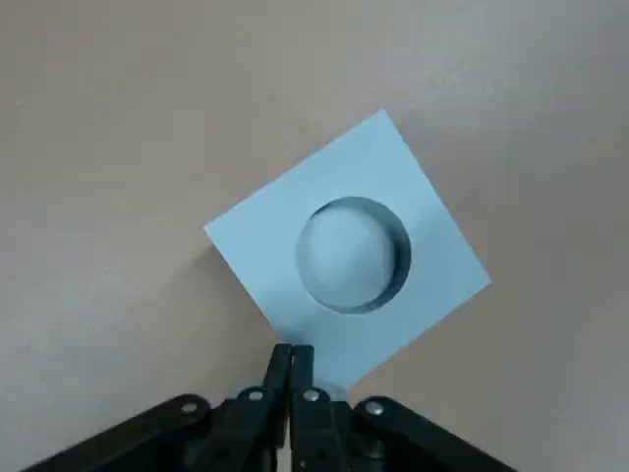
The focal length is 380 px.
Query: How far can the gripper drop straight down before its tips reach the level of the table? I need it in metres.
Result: 0.086m
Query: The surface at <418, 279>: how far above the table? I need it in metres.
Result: 0.082m
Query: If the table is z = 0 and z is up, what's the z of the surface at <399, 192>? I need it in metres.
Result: 0.082m
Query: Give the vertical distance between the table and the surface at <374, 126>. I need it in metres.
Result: 0.082m
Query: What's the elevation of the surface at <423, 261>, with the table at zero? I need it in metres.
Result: 0.082m
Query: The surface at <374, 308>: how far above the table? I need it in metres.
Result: 0.079m
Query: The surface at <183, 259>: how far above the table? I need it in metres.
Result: 0.000m
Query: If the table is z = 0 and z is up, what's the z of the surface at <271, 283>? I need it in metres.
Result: 0.082m
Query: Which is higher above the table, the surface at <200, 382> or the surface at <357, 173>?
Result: the surface at <357, 173>
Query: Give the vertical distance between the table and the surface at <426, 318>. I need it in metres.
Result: 0.082m
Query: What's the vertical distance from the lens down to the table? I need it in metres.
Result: 0.240m
